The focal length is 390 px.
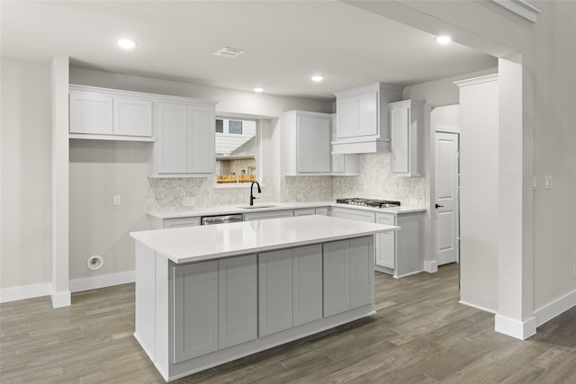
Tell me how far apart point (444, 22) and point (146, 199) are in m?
3.98

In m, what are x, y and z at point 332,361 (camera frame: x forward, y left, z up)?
(2.87, -0.32, -1.23)

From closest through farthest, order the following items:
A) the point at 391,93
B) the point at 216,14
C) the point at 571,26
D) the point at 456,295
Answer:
the point at 216,14 → the point at 571,26 → the point at 456,295 → the point at 391,93

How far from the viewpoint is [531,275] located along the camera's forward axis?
3.35m

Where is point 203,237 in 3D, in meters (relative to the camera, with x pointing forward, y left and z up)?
(3.01, 0.64, -0.35)

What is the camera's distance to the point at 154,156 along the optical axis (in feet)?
15.9

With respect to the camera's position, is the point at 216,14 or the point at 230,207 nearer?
the point at 216,14

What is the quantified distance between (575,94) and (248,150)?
4.30 metres

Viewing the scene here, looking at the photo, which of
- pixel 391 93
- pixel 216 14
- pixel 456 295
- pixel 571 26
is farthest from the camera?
pixel 391 93

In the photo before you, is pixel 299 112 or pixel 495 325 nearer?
pixel 495 325

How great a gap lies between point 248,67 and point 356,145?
6.62 feet

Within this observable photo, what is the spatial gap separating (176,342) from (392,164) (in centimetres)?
396

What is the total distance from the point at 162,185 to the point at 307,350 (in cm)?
312

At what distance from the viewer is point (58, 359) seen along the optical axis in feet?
9.59

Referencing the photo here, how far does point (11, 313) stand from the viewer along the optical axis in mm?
3883

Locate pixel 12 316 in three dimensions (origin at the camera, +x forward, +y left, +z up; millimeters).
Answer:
(3809, 2662, -1199)

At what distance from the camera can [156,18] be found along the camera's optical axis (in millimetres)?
3152

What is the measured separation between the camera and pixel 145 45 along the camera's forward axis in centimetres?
379

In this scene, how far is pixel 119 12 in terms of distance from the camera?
9.94 feet

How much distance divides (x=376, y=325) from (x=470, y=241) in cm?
135

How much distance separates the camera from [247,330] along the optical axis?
2.89 meters

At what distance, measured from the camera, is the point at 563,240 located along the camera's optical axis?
3.79m

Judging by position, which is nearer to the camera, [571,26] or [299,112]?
[571,26]
